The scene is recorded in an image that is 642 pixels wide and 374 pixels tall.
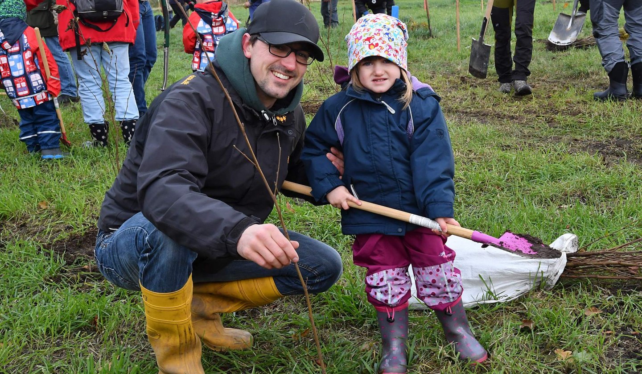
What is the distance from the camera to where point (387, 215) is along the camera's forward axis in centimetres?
222

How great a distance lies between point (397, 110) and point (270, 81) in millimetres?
526

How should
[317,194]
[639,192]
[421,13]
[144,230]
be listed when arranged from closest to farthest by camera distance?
1. [144,230]
2. [317,194]
3. [639,192]
4. [421,13]

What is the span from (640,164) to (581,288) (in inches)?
68.1

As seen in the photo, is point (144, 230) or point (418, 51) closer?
point (144, 230)

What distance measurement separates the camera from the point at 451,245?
2.90m

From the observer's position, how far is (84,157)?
15.7 feet

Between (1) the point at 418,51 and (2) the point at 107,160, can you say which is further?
(1) the point at 418,51

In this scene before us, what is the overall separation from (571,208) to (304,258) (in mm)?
1888

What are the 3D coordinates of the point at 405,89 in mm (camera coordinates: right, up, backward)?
(345, 398, -2309)

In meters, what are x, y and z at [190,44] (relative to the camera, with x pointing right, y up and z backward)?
(-1.20, 1.31, -5.20)

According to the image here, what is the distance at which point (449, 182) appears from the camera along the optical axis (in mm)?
2193

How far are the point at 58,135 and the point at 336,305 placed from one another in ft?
10.6

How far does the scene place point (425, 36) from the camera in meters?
10.1

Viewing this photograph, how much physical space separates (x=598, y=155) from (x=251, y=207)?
305 cm

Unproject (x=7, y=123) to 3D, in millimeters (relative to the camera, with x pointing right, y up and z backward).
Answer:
(-3321, 669, -5996)

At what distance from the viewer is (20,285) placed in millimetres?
2932

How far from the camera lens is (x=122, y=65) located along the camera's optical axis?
477cm

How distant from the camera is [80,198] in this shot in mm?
3826

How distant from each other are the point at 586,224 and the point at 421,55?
571 centimetres

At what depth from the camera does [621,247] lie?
8.73ft

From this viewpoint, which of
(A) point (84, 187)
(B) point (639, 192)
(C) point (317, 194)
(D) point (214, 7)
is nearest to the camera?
(C) point (317, 194)

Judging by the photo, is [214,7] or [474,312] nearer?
[474,312]
